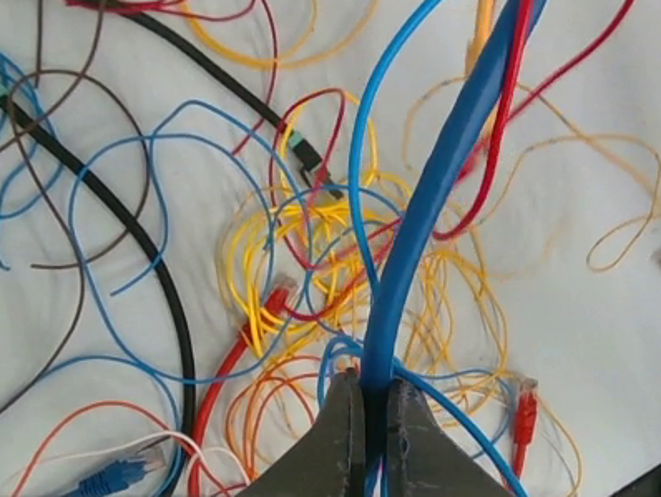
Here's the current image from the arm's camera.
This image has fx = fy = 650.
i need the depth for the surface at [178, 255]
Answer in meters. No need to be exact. 0.35m
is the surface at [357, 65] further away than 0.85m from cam no
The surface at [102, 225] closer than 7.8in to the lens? no
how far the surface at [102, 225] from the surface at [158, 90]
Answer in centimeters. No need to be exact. 7cm
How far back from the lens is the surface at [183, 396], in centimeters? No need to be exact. 34cm
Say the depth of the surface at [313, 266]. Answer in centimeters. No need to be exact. 36cm
